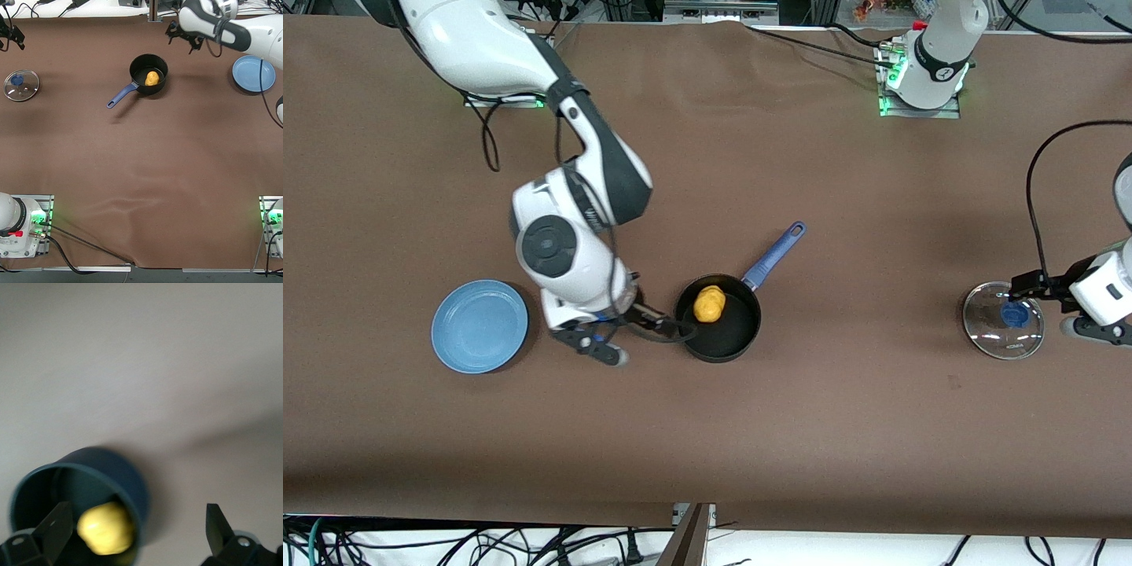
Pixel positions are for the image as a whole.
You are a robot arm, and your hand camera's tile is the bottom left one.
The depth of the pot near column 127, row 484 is 280 mm.
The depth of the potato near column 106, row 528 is 284 mm.
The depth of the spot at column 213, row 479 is 311 mm.
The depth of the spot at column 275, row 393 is 273 mm.
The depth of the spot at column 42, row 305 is 319 mm.
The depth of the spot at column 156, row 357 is 297 mm.
